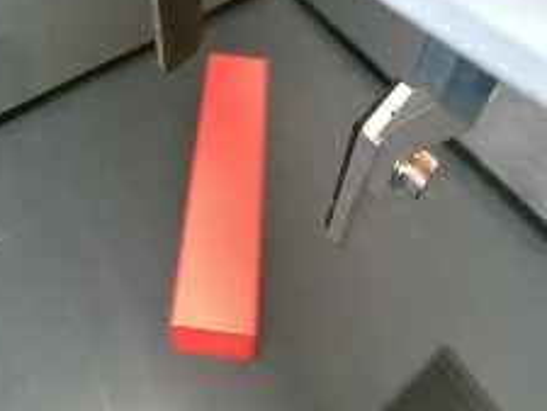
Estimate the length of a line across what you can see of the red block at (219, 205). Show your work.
True size ≈ 3.9 cm
Opposite edges: (188, 203), (261, 209)
Size in the image = √((261 − 188)² + (209 − 203)²) = 73 px
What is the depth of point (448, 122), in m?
0.094
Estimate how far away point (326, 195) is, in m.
0.244
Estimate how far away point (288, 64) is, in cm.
30.2
